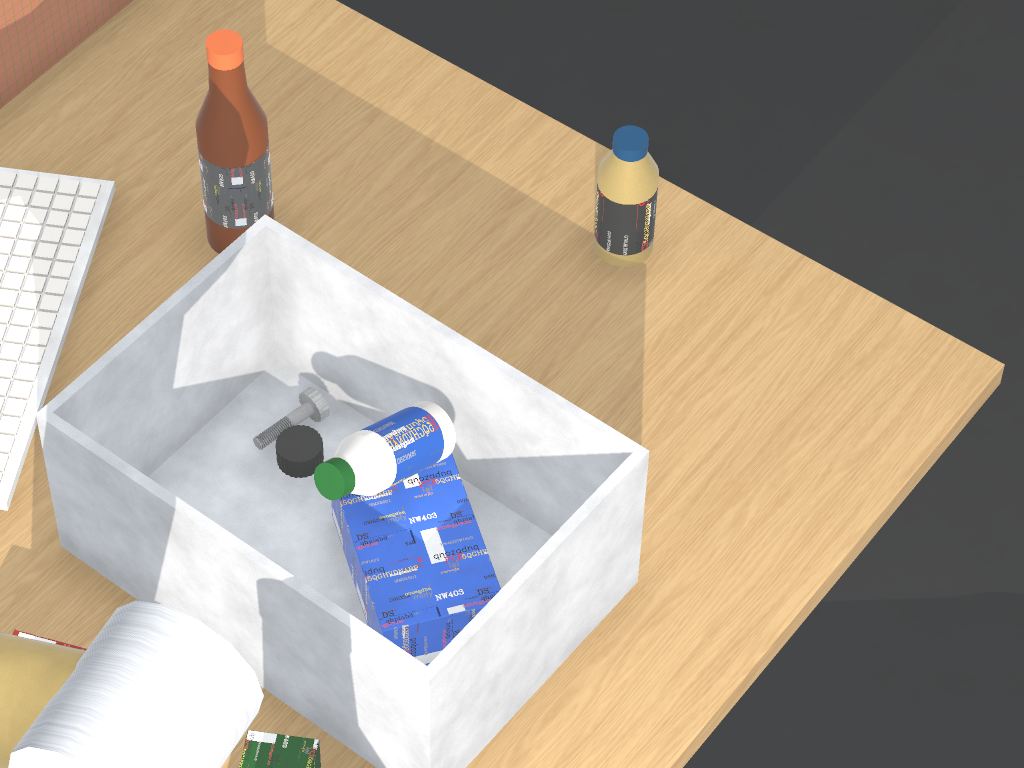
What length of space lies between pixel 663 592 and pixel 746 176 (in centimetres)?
138.6

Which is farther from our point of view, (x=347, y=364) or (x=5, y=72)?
(x=5, y=72)

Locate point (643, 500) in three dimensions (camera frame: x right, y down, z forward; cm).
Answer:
(10.0, 8.9, 210.6)

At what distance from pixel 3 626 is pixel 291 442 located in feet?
0.90

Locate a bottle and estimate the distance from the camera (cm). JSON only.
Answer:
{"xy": [232, 146], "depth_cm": 229.1}

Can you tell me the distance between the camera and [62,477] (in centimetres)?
211.6

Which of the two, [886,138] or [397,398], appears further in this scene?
[886,138]

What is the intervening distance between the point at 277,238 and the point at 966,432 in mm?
1278

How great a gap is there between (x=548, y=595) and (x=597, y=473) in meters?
0.12

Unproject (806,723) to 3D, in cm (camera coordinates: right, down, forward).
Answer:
(31.8, 36.6, 298.5)

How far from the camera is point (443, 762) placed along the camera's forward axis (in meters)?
2.04

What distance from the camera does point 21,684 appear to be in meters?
1.55

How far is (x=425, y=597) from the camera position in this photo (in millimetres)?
2097

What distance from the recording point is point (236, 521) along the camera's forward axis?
2.22 meters

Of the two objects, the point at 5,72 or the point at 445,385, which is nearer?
the point at 445,385

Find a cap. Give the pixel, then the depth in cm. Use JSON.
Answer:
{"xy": [299, 451], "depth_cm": 223.8}

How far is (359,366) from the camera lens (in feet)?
7.36

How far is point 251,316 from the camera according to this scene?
88.66 inches

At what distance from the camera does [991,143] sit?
353.6 cm
